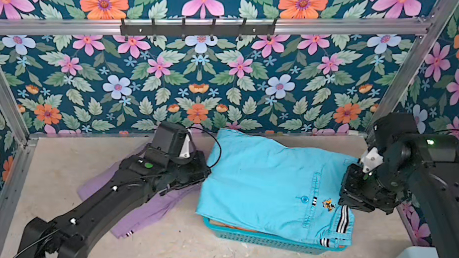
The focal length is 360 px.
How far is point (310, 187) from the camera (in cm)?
81.6
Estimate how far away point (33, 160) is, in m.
1.173
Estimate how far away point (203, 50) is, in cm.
103.1
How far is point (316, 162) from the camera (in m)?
0.835
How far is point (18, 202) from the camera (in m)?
1.074
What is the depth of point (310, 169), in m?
0.832
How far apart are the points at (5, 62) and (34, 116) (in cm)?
20.7
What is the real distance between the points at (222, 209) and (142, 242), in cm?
26.4
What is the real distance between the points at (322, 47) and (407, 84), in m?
0.289
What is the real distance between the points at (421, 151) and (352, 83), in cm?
65.9
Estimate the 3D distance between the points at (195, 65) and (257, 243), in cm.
53.6
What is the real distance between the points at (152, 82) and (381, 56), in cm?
66.5
